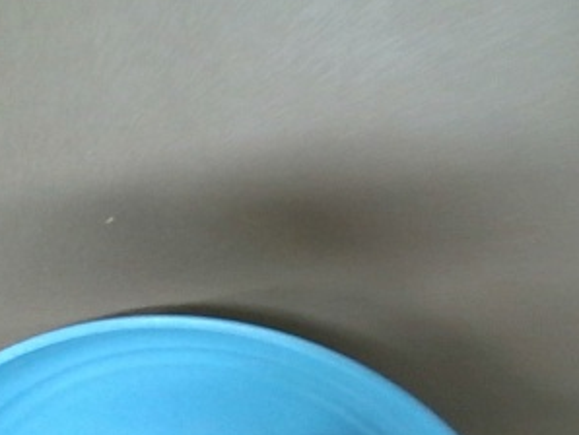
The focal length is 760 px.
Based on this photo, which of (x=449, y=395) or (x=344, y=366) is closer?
(x=344, y=366)

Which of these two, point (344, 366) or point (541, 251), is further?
point (541, 251)

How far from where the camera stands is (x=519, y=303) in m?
0.203

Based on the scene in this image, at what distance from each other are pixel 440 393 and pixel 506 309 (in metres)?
0.029

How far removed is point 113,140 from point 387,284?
82 mm

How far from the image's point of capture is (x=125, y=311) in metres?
0.206

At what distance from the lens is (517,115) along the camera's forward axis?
0.646 ft

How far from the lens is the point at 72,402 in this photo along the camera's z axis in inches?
7.95

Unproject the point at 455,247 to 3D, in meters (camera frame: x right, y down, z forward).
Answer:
(0.044, 0.008, 0.201)

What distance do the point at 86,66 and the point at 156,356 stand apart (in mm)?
77

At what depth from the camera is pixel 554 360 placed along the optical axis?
20.4 centimetres

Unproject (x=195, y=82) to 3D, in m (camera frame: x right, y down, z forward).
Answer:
(-0.024, -0.034, 0.198)

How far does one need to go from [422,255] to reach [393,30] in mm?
58

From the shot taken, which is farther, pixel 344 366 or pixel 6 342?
pixel 6 342

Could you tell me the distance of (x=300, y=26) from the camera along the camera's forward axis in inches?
7.71

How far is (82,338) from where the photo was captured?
0.188 meters

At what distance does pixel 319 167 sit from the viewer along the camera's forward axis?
7.87 inches

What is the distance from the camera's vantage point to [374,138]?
0.199 meters

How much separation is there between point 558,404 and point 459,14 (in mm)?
107

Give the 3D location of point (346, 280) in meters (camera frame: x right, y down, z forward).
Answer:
(0.015, 0.017, 0.203)

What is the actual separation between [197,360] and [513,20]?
117 mm
